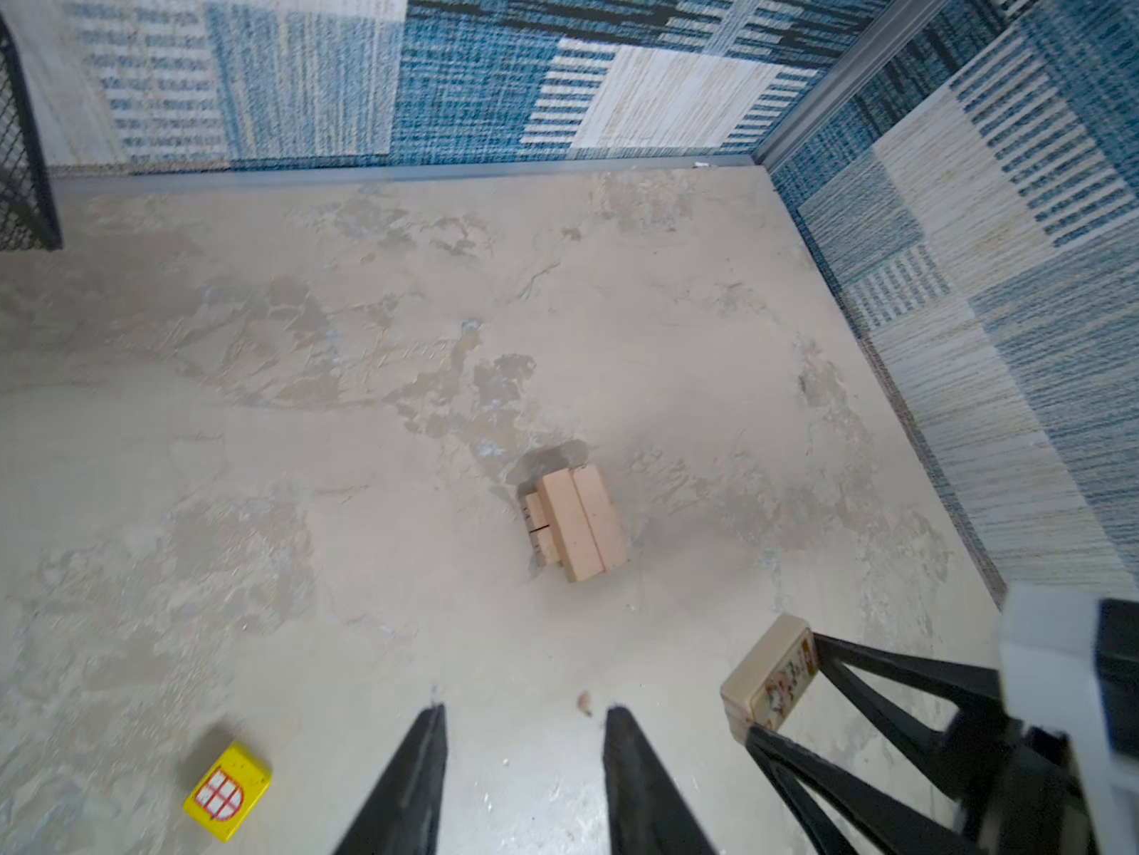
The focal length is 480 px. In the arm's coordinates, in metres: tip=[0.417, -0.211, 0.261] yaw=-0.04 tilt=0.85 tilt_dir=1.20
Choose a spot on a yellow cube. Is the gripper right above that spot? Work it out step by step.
Yellow cube: pixel (223, 799)
Going straight down, the gripper lands at: (387, 618)
Offset right in the picture ≈ -0.075 m
Offset up in the picture ≈ -0.078 m
Picture right, in the arm's axes = (cos(yaw), sin(yaw)) = (cos(-0.04), sin(-0.04)) = (0.999, -0.040)
Picture up, in the arm's axes = (-sin(yaw), cos(yaw)) = (0.040, 0.999)
Move = offset right × picture right + offset up × picture up = -0.075 × (0.999, -0.040) + (-0.078) × (0.040, 0.999) = (-0.078, -0.075) m
Goal = tip + move = (0.417, -0.211) + (-0.078, -0.075) = (0.339, -0.286) m
Distance to move = √((-0.078)² + (-0.075)²) = 0.108 m
Lined up (within 0.02 m)? 0.108 ≥ 0.02, so no
